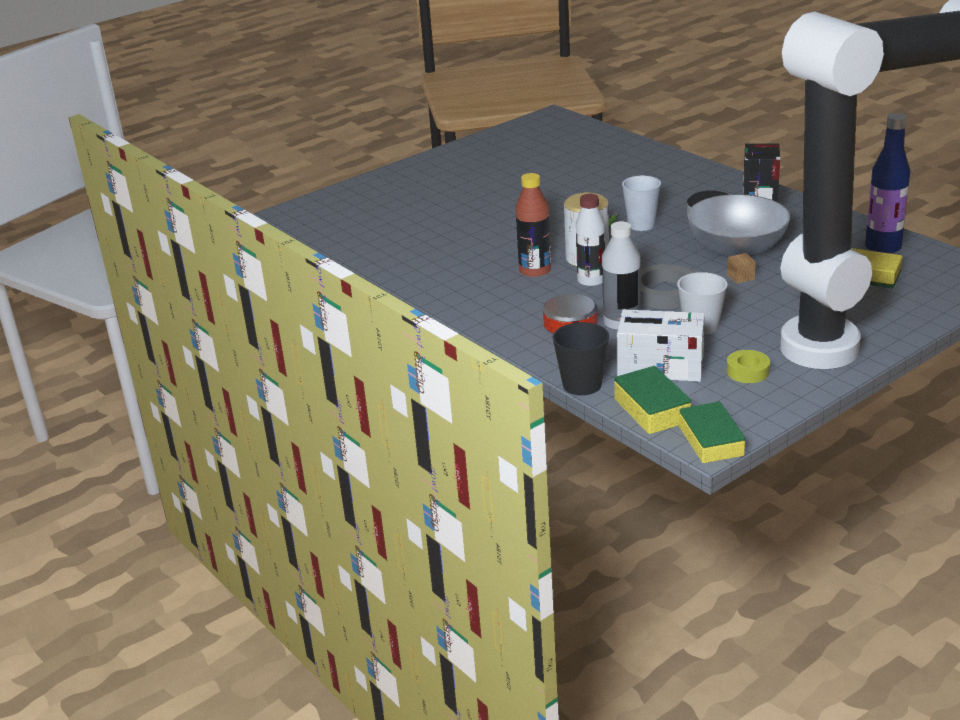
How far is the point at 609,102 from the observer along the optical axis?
4568 mm

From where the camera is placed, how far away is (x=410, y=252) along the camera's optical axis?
7.528 feet

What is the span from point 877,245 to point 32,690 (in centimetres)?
165.2

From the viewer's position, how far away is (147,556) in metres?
2.587

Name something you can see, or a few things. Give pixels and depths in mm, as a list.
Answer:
- cup (703, 297): 1941 mm
- bowl (738, 223): 2268 mm

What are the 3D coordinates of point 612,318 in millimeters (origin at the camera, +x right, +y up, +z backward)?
(205, 64, -2013)

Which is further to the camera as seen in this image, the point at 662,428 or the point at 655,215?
the point at 655,215

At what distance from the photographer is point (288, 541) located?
2.124m

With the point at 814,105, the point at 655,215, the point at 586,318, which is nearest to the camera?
the point at 814,105

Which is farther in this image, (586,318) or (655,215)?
(655,215)

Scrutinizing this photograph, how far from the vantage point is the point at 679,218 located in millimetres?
2340

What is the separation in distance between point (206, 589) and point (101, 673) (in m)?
0.260

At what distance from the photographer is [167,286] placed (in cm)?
212.0

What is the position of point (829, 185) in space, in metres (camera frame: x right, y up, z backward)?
(0.471, 0.235, -1.748)

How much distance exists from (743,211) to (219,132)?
8.970 ft

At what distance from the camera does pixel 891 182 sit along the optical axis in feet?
6.916

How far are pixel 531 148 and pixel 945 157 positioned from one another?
1.873 meters

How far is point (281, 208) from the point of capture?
98.10 inches
